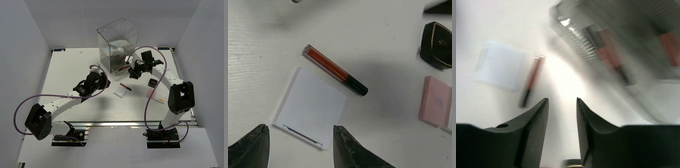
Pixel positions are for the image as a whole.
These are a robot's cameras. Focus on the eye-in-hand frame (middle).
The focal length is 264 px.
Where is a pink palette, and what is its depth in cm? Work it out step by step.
Position in the image: (435, 101)
Opposite edges: (432, 125), (440, 80)
Size in pixels = √((440 − 432)² + (125 − 80)²) = 46 px
True size ≈ 7.7 cm
Distance from the camera = focal length × true size / size in pixels = 264 × 7.7 / 46 = 44.2 cm
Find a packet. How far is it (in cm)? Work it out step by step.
Position in the image: (310, 108)
Opposite edges: (299, 138), (325, 81)
Size in pixels = √((325 − 299)² + (138 − 81)²) = 63 px
True size ≈ 7.6 cm
Distance from the camera = focal length × true size / size in pixels = 264 × 7.6 / 63 = 31.8 cm
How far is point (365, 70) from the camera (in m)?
0.371
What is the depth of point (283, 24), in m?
0.312
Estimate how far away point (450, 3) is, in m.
0.236
